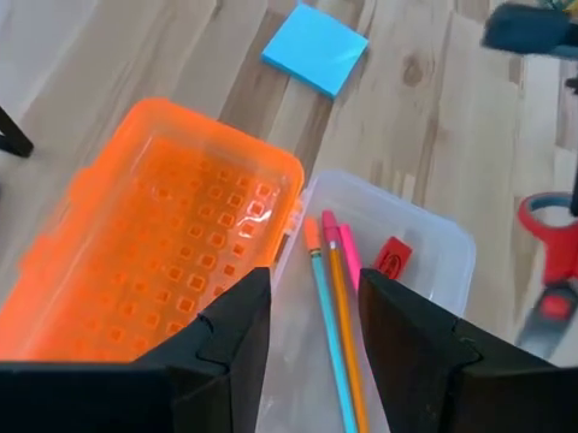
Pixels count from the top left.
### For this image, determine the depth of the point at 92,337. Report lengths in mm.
254

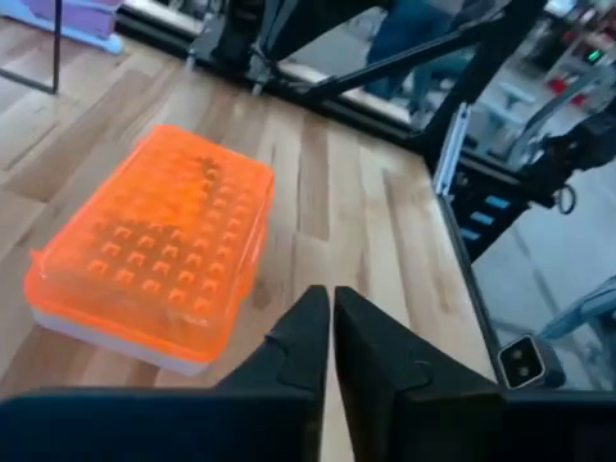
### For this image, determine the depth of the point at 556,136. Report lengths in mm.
755

